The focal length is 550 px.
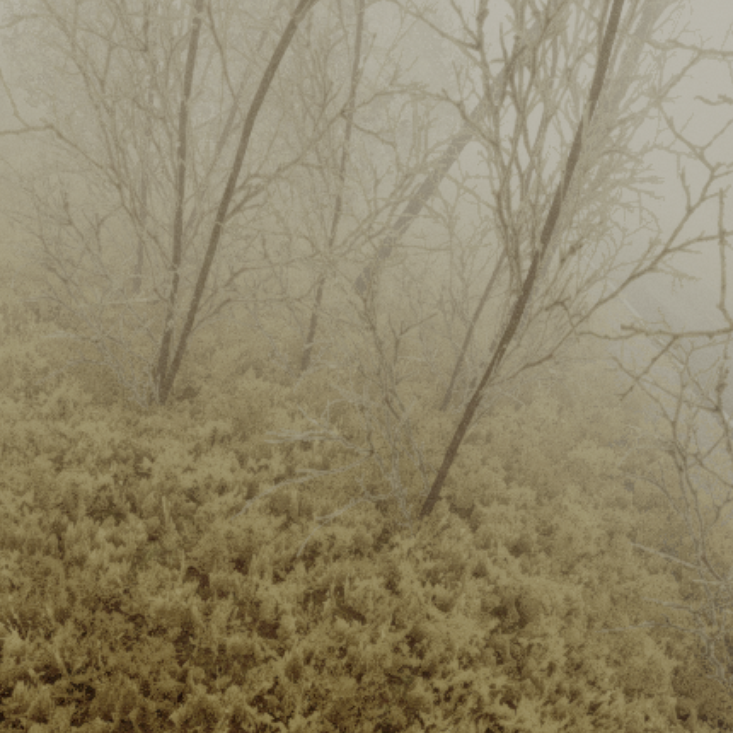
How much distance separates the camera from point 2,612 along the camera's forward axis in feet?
14.5

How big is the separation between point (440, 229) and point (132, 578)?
1545 cm

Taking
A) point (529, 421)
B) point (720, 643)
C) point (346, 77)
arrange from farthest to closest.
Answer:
1. point (346, 77)
2. point (529, 421)
3. point (720, 643)

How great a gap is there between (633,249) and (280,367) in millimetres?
23933

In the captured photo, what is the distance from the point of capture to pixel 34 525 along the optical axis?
198 inches

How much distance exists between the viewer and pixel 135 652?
401 cm

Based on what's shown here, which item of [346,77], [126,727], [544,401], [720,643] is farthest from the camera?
[346,77]

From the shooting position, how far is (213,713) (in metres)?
4.38

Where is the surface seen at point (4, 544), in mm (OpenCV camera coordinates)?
(-3137, 1578, 5075)

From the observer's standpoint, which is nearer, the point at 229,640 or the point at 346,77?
the point at 229,640

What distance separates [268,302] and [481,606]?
12.7ft

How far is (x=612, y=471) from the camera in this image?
8081 millimetres

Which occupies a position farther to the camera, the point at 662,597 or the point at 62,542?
the point at 662,597

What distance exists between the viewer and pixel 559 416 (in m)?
9.17

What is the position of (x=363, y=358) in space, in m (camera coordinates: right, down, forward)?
(0.01, -0.11, 9.29)

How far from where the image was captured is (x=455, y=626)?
5144mm

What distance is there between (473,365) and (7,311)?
6.47 metres

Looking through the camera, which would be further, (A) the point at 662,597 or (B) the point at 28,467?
(A) the point at 662,597

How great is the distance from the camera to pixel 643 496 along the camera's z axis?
7689mm

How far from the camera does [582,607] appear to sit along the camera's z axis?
18.7ft

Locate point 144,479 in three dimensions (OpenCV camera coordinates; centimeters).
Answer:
(-225, 118, 583)

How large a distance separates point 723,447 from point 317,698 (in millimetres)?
9744

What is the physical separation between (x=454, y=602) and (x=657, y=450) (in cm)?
572
